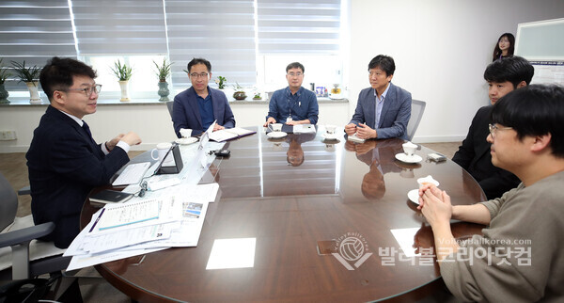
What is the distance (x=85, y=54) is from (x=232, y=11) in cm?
214

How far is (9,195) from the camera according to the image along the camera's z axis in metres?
1.39

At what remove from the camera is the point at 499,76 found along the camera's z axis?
5.37 feet

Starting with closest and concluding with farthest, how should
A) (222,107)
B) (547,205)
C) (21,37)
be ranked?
(547,205) → (222,107) → (21,37)

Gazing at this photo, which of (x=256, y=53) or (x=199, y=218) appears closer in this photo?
(x=199, y=218)

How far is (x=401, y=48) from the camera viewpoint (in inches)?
169

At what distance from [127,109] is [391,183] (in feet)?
13.1

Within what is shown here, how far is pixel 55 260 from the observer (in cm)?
125

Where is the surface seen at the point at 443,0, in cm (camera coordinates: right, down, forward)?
(226, -212, 420)

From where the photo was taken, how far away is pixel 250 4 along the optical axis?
4.16 metres

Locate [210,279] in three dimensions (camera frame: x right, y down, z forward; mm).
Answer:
(-189, 337, 787)

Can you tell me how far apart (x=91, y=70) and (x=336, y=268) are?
60.1 inches

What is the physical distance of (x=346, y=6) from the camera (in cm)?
425

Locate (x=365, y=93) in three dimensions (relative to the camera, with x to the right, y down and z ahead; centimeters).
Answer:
(75, -52, 269)

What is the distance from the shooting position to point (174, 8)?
4.12 m

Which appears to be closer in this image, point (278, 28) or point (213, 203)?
point (213, 203)

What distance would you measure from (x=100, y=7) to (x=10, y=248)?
3.86 m

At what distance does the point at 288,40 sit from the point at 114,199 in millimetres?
3692

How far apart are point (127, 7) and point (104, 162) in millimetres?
3529

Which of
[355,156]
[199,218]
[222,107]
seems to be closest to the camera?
[199,218]

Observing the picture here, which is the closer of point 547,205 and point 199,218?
point 547,205

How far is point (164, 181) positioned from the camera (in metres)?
1.42

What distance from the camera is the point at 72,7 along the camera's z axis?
4.03m
